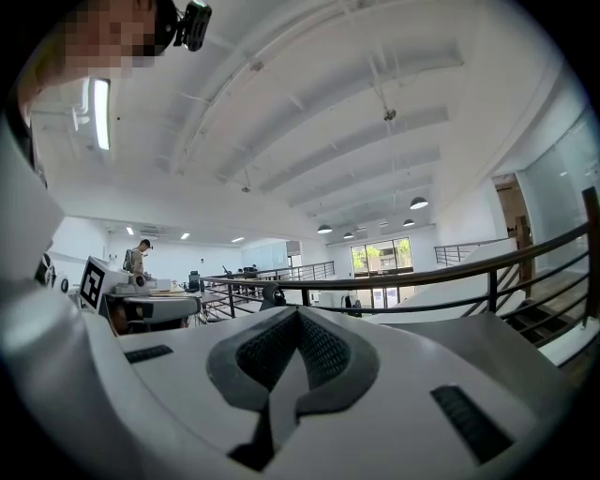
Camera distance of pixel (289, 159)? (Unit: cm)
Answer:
Roughly 369.3 cm
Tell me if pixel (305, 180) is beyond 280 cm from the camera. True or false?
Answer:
True
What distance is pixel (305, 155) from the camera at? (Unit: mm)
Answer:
Roughly 3566 mm
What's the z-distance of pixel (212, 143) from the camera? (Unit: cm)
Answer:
Roughly 250.3 cm
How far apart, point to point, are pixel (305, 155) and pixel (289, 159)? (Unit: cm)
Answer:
Roughly 46.8 cm
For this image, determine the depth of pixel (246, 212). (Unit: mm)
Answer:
Roughly 4562 mm
